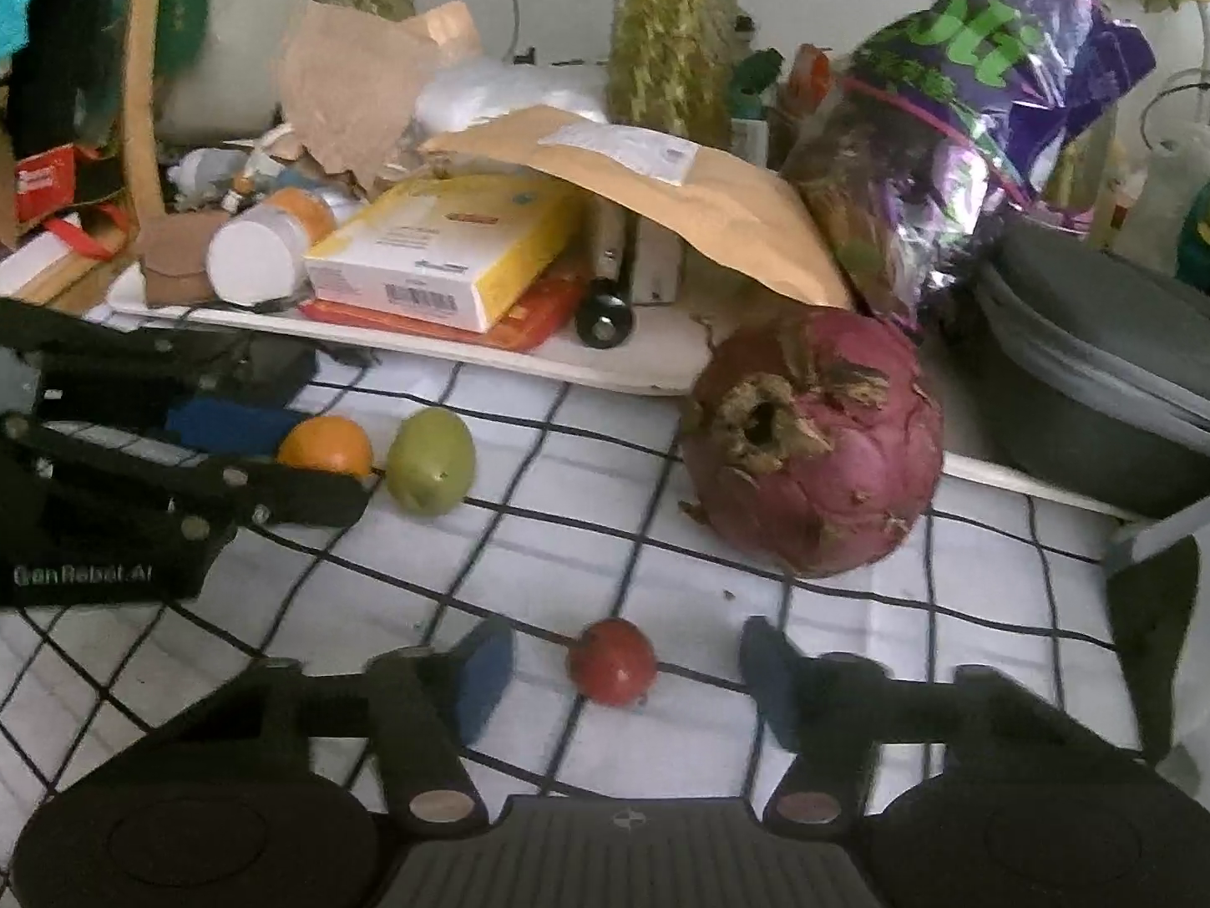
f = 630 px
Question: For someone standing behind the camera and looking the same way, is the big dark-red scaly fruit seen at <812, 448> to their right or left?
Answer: Right

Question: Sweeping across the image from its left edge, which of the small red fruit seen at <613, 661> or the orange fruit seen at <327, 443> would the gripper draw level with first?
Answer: The orange fruit

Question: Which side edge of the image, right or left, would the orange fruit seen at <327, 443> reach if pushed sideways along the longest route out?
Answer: Right

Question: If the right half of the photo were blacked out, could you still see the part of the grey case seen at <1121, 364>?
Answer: No

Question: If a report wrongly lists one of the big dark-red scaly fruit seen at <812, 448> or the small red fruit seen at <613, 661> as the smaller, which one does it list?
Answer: The big dark-red scaly fruit

